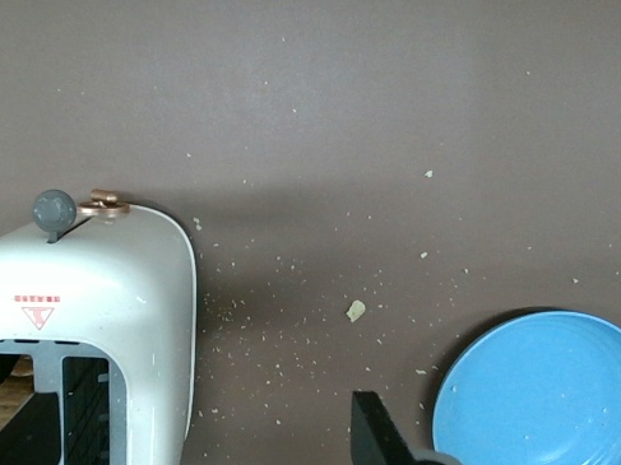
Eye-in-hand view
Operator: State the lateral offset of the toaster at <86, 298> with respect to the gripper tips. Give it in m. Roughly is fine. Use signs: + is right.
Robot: -0.07
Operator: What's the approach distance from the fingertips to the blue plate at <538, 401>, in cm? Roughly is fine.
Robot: 27
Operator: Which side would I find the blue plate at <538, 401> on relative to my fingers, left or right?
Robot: right
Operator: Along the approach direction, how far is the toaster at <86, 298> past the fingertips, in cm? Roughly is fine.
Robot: 9
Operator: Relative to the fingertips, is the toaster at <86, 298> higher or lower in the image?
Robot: higher
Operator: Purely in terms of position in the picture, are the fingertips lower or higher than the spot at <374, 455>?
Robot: higher
